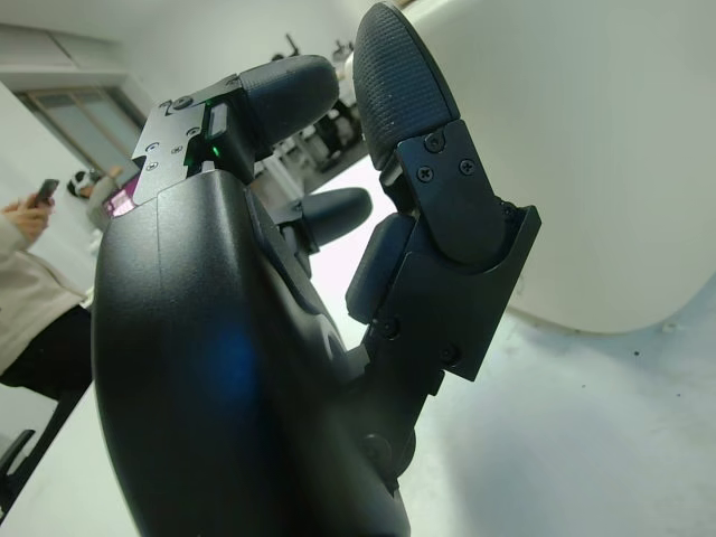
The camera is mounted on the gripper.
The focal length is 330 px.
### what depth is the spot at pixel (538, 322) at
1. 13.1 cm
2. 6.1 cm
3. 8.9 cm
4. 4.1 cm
1

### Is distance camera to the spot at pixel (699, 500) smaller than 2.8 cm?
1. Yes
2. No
2

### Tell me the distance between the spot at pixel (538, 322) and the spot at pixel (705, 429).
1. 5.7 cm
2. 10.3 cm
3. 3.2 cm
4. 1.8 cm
1

